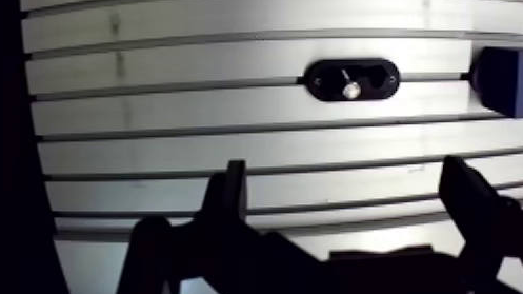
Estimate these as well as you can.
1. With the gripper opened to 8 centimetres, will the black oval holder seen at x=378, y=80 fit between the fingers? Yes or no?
Yes
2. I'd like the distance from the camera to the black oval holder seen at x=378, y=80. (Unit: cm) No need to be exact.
About 42 centimetres
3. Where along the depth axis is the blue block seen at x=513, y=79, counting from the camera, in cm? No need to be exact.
About 38 centimetres
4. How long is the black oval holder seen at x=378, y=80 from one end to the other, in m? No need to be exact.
About 0.11 metres
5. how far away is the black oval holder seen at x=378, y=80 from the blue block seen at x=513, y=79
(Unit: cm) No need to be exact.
About 15 centimetres
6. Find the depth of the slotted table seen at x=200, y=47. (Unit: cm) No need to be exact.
About 42 centimetres
